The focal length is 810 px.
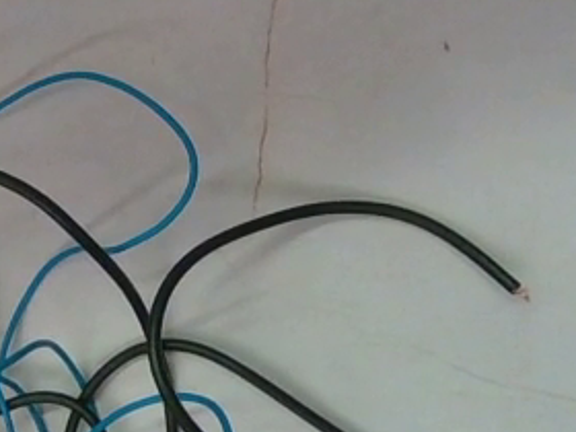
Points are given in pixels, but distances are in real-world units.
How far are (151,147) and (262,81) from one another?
1.31 inches

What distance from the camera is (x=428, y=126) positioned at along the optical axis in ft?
0.660

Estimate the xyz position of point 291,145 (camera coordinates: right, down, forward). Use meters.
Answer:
(0.000, -0.018, 0.205)

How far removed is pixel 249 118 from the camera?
8.09 inches

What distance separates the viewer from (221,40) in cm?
20.4

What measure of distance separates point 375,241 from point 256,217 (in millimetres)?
30

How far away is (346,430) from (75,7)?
5.13 inches

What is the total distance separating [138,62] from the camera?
207 millimetres

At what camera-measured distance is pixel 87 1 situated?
8.12 inches

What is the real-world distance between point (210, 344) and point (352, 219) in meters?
0.049

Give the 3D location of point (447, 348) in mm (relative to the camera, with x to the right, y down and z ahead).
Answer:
(38, 32, 207)

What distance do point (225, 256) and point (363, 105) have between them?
0.167 ft

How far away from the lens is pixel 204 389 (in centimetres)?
21.5

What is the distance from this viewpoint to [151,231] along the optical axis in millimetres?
211

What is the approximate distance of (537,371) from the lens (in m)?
0.205

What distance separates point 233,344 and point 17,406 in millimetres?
62

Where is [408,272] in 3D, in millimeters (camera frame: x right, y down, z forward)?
(28, 14, 206)

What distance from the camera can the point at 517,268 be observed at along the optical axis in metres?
0.203
